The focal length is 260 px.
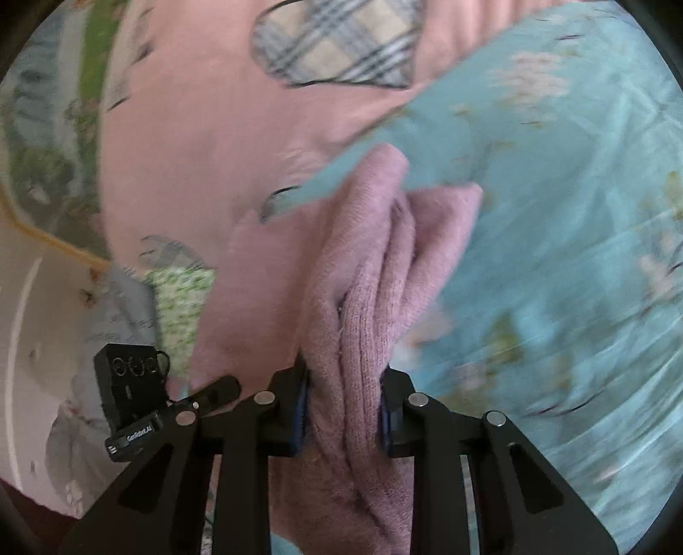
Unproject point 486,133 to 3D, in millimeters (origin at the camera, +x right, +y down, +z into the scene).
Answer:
(107, -107, 147)

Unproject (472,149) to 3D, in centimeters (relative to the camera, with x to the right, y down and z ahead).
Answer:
(9.8, -9.7, 15.7)

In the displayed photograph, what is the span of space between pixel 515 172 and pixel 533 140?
2.8 cm

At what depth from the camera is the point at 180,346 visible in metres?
0.600

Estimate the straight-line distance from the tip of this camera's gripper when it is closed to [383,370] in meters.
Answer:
0.042

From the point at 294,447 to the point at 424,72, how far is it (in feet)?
1.073

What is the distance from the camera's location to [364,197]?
4.58 inches

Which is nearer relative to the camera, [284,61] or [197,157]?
[284,61]

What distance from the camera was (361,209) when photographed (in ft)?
0.375

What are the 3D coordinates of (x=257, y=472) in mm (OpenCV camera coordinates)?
(-20, 47, 49)

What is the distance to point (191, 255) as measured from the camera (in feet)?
1.783

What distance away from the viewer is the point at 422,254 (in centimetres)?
11.6

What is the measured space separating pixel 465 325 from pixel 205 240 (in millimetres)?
497

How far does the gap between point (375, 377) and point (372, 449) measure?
27 millimetres

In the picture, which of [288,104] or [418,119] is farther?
[288,104]

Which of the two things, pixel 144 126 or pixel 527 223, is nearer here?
pixel 527 223

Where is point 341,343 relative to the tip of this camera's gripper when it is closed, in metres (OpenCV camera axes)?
(0.000, -0.014, -0.037)

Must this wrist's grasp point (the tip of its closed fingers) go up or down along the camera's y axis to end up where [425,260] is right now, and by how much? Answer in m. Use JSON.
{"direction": "up", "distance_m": 0.046}

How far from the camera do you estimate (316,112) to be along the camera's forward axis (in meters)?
0.265

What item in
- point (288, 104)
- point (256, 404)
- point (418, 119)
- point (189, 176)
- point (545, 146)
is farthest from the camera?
point (189, 176)

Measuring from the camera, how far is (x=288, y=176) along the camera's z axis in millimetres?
355

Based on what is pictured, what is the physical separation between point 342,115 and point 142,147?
0.295 metres

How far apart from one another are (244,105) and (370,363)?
12.20 inches

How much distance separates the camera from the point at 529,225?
0.124m

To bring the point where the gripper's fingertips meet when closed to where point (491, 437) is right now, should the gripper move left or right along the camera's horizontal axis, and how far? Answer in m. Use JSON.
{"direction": "right", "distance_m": 0.042}

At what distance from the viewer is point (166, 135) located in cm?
26.1

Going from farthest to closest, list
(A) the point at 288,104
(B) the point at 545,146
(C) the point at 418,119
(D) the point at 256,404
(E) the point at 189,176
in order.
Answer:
(E) the point at 189,176 > (A) the point at 288,104 > (C) the point at 418,119 > (B) the point at 545,146 > (D) the point at 256,404
